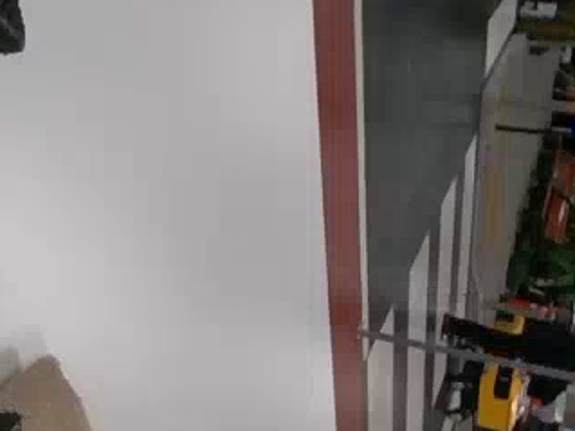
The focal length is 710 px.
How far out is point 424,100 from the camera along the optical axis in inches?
180.20

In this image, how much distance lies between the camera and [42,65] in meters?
0.34

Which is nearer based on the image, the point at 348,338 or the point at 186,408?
the point at 186,408

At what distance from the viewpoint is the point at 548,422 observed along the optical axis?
9.65 m

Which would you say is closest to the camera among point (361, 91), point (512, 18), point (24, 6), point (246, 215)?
point (24, 6)

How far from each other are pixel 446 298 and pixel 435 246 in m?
0.92

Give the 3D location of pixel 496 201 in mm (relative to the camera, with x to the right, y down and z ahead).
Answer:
(2407, -164, 8086)

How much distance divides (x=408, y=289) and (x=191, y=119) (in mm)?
4551

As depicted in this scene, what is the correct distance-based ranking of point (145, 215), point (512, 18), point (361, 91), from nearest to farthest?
1. point (145, 215)
2. point (361, 91)
3. point (512, 18)

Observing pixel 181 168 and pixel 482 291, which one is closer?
pixel 181 168

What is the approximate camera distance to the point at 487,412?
730.6 centimetres

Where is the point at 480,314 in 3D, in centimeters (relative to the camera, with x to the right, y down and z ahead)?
(231.5, 119.1, 840.5)

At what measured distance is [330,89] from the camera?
9.909 ft

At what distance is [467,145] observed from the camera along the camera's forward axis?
6.18 metres

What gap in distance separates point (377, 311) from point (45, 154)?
3.99m

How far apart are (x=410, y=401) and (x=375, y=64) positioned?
3103 millimetres

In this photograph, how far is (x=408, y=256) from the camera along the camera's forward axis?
476.5 centimetres

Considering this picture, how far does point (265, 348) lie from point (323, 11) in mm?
2373

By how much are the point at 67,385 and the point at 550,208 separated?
11365mm

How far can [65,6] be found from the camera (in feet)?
1.14

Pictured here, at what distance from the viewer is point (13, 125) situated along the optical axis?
327 millimetres

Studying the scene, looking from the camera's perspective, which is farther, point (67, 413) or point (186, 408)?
point (186, 408)

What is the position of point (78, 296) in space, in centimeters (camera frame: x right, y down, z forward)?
(-11.4, 4.5, 39.0)
